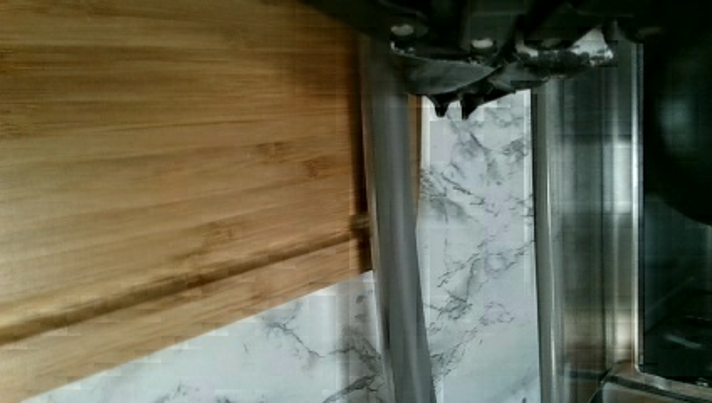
Input: Relative to the camera, is the spot at pixel (299, 376) nearer than the spot at pixel (583, 264)?
Output: Yes
Input: Q: distance between the spot at pixel (262, 229) and the spot at pixel (323, 227)? Reply in plain English.
Output: The estimated distance from the spot at pixel (323, 227) to the spot at pixel (262, 229) is 1.0 inches.
Input: is the spot at pixel (323, 227) further away than 20 inches from cam
Output: No
Input: depth from camera for the spot at pixel (518, 150)
Reply in plain English.
Output: The distance between the lens and the spot at pixel (518, 150) is 12.3 inches.
